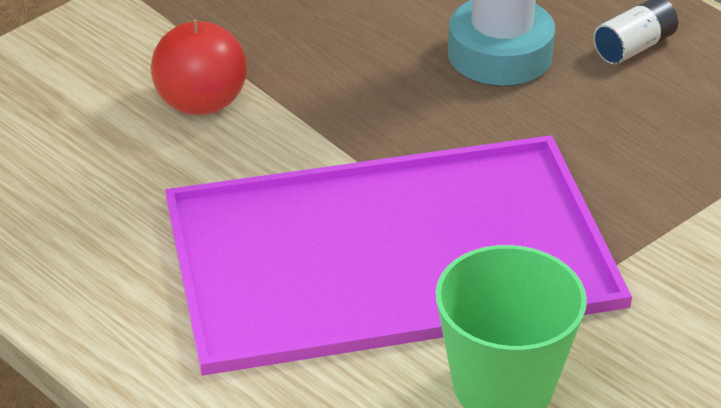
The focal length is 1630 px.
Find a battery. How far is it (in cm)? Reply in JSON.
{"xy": [635, 31], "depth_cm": 124.9}
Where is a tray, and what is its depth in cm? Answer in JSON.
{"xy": [369, 247], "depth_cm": 110.0}
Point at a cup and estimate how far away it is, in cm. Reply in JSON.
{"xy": [508, 314], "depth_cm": 101.5}
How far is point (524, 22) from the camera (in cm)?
122.6
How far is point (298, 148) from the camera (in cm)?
118.6
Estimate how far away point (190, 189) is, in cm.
113.5
